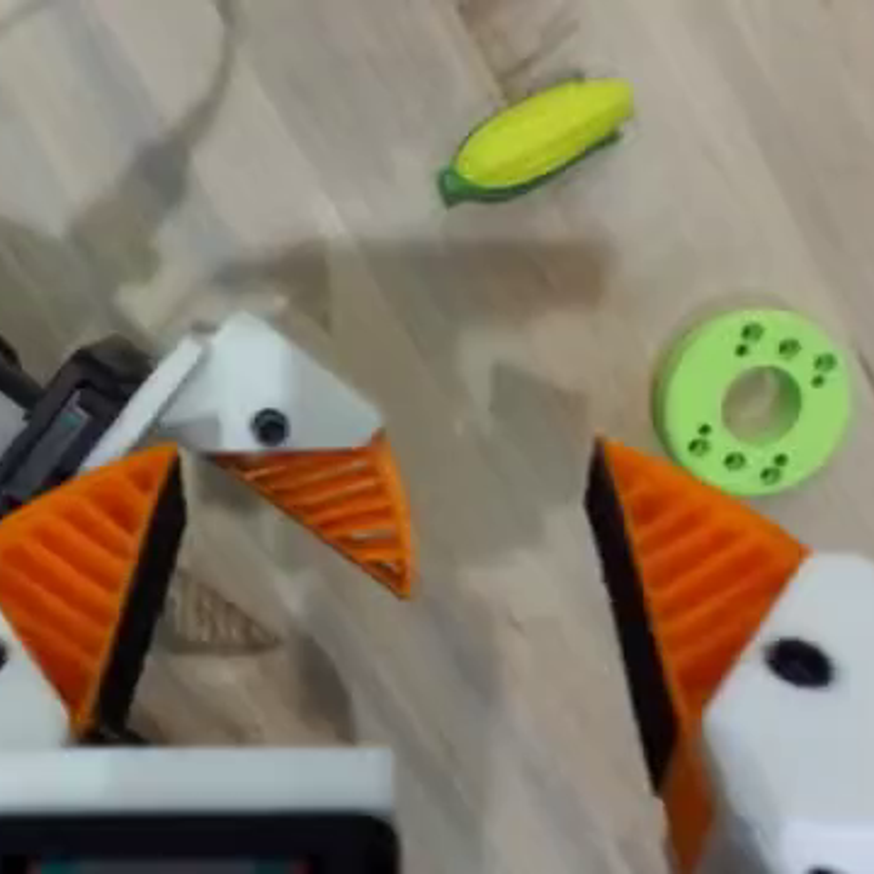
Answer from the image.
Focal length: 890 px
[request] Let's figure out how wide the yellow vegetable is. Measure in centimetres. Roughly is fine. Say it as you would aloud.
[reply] three centimetres
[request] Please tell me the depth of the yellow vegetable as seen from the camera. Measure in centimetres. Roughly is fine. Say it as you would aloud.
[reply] thirty-eight centimetres
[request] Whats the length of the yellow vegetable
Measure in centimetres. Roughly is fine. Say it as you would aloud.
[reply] nine centimetres
